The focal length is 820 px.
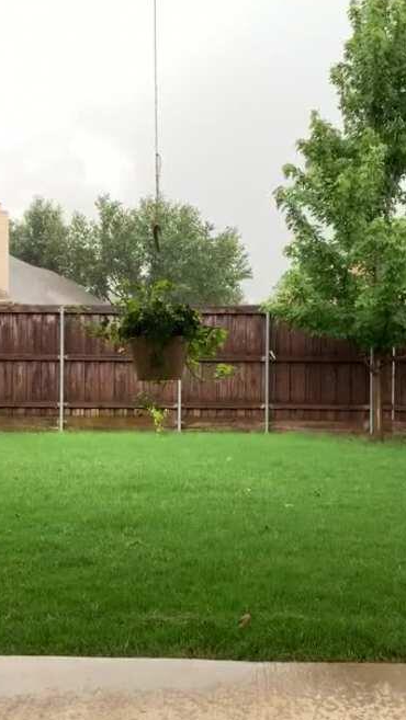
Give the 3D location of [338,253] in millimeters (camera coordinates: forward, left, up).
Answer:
(10967, -1806, 1418)

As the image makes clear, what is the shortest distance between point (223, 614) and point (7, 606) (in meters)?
1.04

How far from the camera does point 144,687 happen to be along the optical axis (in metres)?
3.03

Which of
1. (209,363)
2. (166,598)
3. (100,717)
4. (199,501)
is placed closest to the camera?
(100,717)

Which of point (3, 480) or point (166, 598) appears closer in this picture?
point (166, 598)

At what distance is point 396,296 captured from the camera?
1059 cm

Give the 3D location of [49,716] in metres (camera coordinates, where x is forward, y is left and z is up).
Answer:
(2.82, 0.52, -1.22)

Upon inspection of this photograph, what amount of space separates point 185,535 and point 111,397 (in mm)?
7592

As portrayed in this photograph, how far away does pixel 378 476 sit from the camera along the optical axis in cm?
808

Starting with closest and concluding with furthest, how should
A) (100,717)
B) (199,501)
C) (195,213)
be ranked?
1. (100,717)
2. (199,501)
3. (195,213)

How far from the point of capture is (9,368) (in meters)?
12.9

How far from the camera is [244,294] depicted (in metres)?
36.7

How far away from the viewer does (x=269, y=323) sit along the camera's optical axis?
41.6 ft

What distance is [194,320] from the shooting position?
4.57m

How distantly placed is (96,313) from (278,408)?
349 cm

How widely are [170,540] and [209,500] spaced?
143cm

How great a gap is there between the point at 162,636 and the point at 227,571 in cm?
107

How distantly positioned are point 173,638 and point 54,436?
827 cm

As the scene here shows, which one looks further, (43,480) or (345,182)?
(345,182)

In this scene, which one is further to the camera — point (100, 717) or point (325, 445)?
point (325, 445)

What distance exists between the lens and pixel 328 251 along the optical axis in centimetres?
1096

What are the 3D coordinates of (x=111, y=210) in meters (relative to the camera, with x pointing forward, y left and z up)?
(33.77, 3.75, 6.11)

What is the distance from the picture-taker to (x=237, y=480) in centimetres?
775
